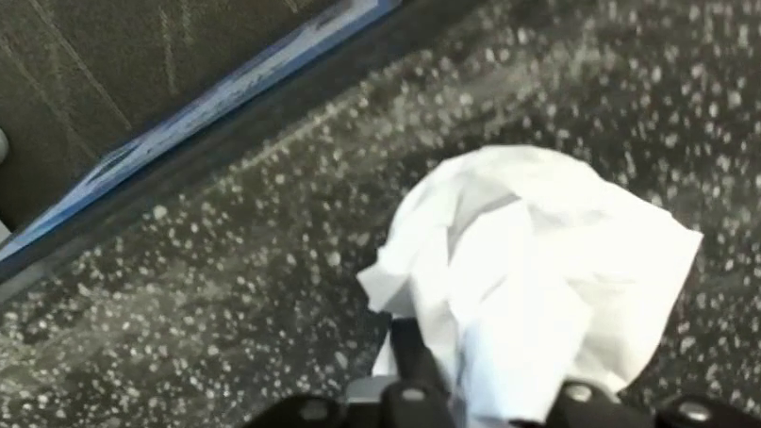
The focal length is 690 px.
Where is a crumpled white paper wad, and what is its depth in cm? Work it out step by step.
Pixel: (554, 246)
Edges: (395, 212), (628, 386)
Apparent size = √((628 − 395)² + (386 − 212)²) = 291 px
Physical size ≈ 6.1 cm
Distance = focal length × physical size ÷ apparent size = 690 × 6.1 ÷ 291 = 14.5 cm
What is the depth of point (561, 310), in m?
0.134
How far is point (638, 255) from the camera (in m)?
0.143
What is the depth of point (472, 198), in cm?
14.7
